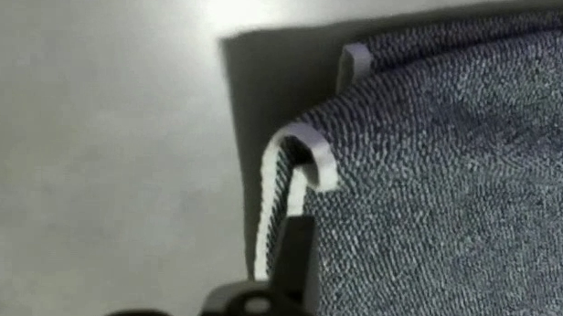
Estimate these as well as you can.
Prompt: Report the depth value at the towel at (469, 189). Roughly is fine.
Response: 34 centimeters

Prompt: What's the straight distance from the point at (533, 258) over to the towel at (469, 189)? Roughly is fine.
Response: 9 centimeters

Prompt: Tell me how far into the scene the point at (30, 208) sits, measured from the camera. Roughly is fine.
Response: 29 centimeters

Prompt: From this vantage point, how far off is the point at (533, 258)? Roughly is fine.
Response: 40 centimeters

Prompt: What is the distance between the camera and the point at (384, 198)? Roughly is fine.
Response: 33 centimeters

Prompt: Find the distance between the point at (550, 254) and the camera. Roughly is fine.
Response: 40 centimeters

